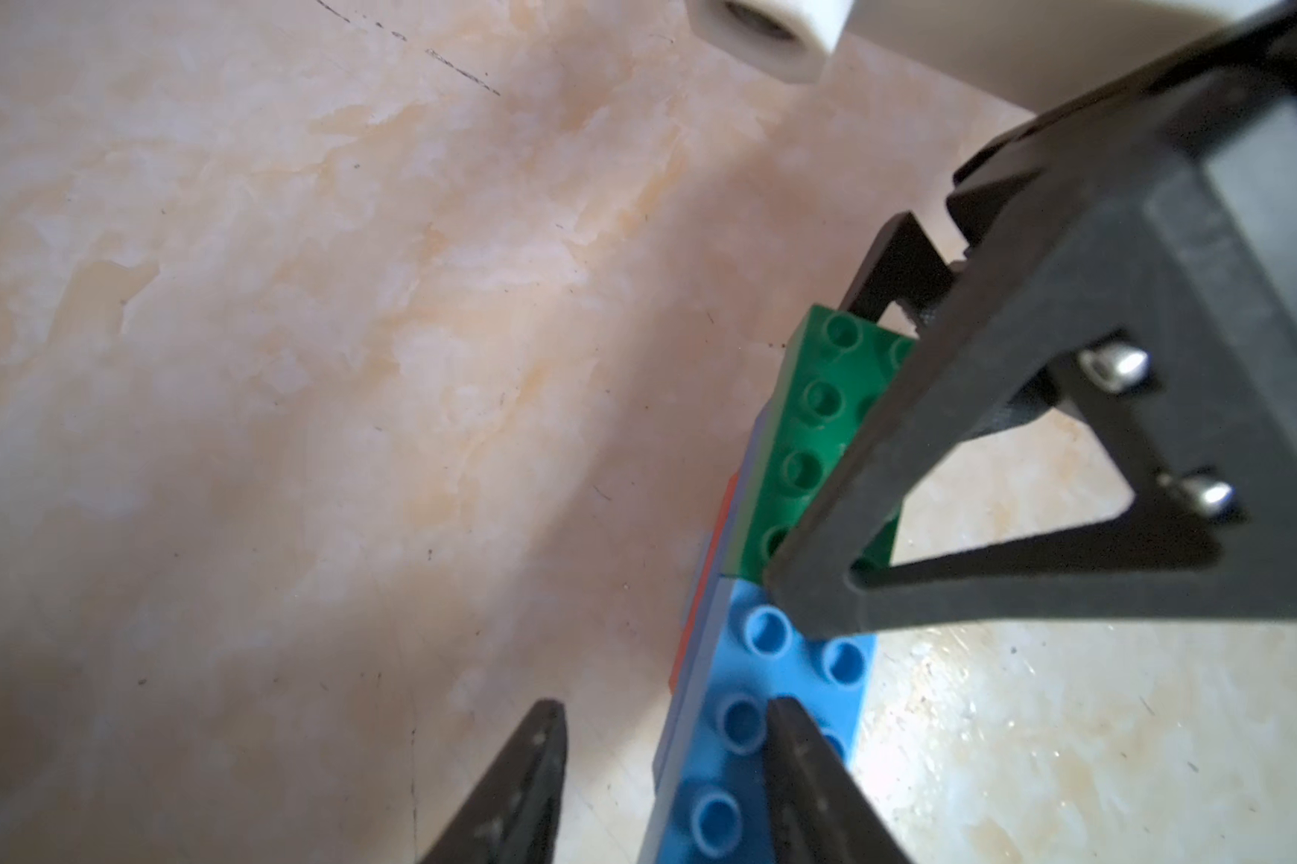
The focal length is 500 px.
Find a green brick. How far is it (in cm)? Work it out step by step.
Position in the image: (844, 358)
Endpoints: (734, 525), (865, 321)
Apparent size = √((865 - 734)² + (525 - 321)²) = 242 px
True size ≈ 5.3 cm
Distance from the camera = focal length × true size / apparent size = 500 × 5.3 / 242 = 11.0 cm
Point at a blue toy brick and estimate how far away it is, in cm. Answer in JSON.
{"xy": [705, 848], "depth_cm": 9.0}
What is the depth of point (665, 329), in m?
0.206
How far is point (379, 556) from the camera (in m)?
0.174
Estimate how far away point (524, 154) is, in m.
0.224
